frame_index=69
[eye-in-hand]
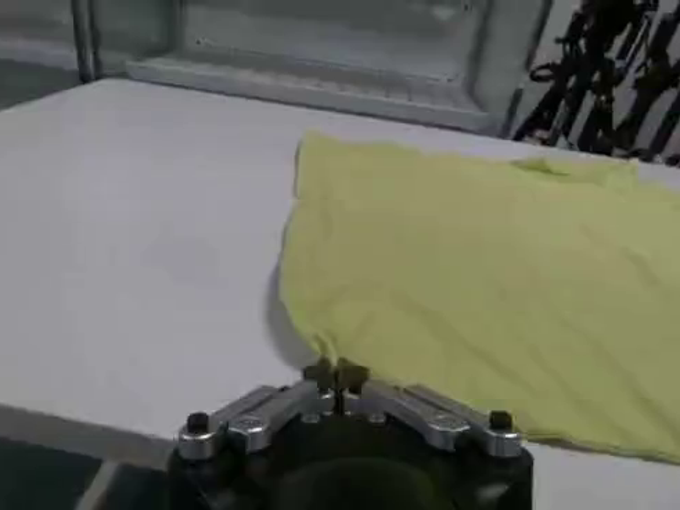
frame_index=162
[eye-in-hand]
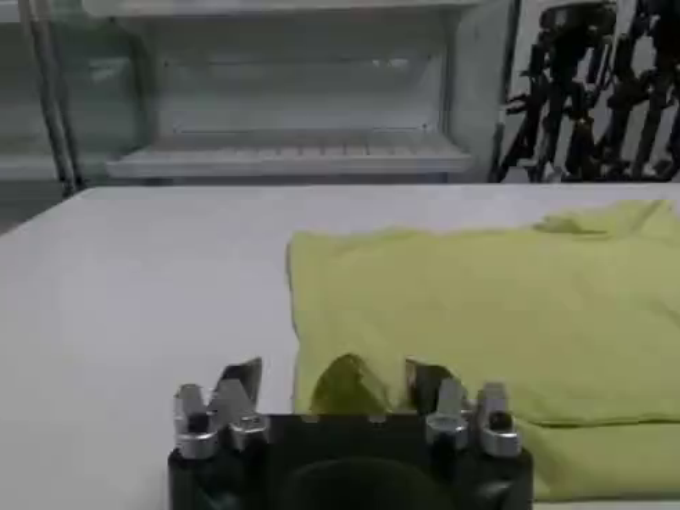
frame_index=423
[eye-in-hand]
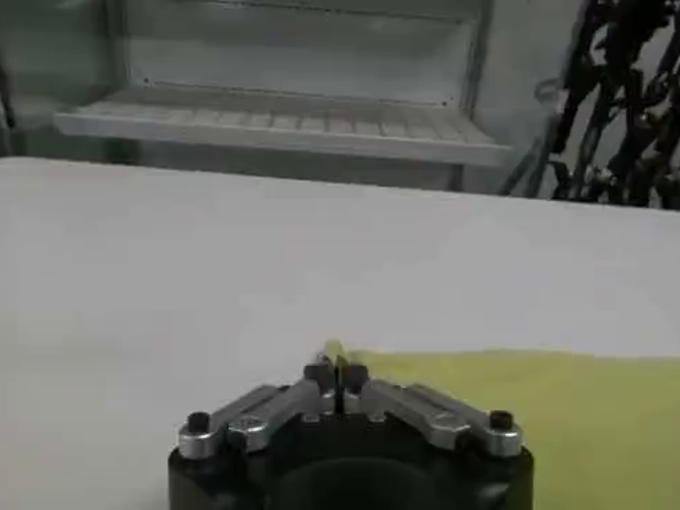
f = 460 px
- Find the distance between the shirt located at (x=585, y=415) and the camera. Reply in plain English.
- It's about 8.8 in away.
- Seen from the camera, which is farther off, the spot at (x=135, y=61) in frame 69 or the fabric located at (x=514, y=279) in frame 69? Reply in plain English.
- It's the spot at (x=135, y=61) in frame 69.
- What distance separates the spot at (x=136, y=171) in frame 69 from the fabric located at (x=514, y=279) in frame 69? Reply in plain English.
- Roughly 13.3 in in a straight line.
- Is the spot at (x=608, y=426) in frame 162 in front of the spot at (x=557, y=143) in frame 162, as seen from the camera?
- yes
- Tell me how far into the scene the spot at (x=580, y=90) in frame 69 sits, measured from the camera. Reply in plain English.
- I'd say 47.1 in.
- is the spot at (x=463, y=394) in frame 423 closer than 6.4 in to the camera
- no
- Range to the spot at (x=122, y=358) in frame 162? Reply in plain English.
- 11.6 in, roughly.
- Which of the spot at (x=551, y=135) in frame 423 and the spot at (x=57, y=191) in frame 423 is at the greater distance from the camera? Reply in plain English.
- The spot at (x=551, y=135) in frame 423 is the more distant one.
